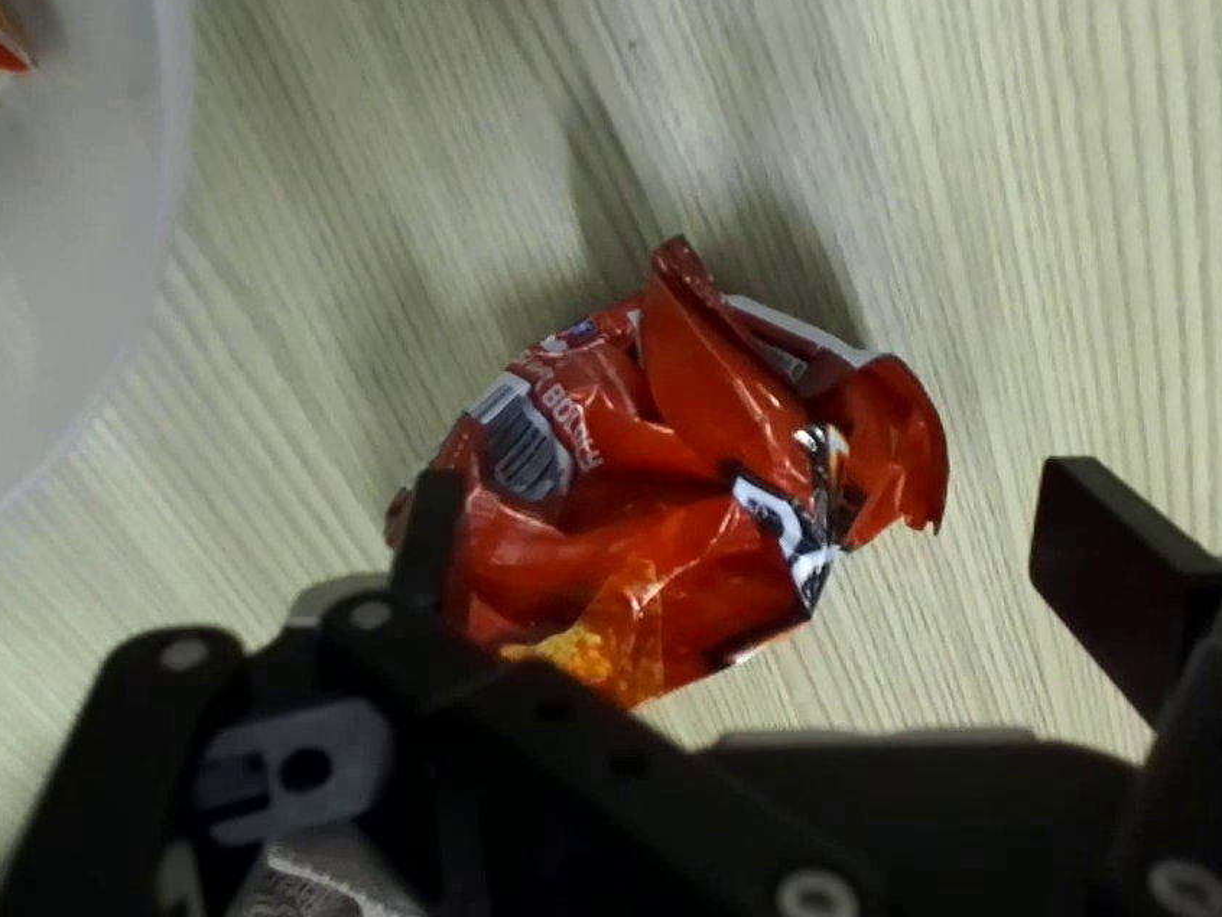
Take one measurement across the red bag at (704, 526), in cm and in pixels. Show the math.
Physical span ~ 8.1 cm
Opposite edges: (554, 334), (787, 632)
Span in pixels = sqrt((787 - 554)**2 + (632 - 334)**2) = 378 px
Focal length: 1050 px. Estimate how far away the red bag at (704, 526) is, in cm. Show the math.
Distance from the camera = focal length * physical span / span in pixels = 1050 * 8.1 / 378 = 22.5 cm
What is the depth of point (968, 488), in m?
0.293
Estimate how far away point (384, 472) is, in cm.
27.5
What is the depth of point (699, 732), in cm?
33.4
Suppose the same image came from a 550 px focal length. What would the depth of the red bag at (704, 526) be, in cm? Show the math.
Distance from the camera = focal length * physical span / span in pixels = 550 * 8.1 / 378 = 11.8 cm
